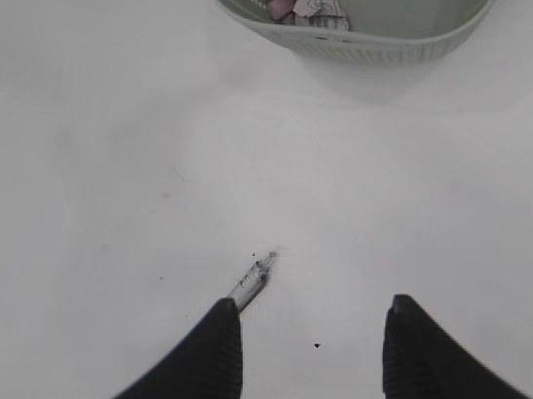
pre-approach end effector alignment for the pale green basket near (397,29)	Right: 2.5 inches, up: 2.0 inches
lateral correction for the grey pen near (249,286)	Left
the grey pen near (249,286) forward separation from the gripper tips along the tool axis	7.2 inches
gripper advance to level with the pale green basket near (397,29)	9.2 inches
